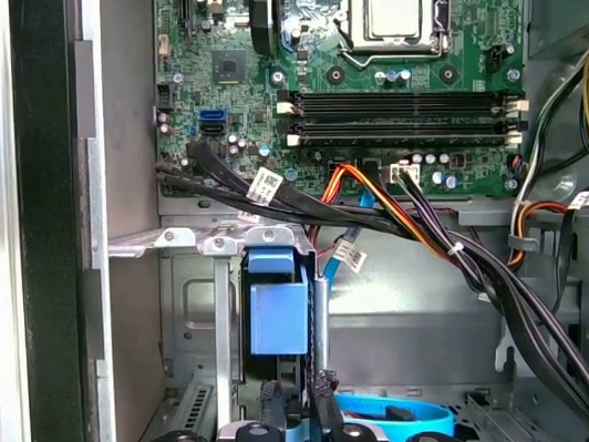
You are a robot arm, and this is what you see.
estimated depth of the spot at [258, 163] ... 29.6 cm
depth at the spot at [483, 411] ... 29.9 cm
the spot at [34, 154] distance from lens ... 13.7 cm
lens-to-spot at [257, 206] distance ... 23.8 cm
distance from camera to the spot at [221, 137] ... 29.3 cm
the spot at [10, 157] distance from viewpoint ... 30.8 cm
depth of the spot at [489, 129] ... 29.3 cm
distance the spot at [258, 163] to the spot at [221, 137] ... 3.0 cm
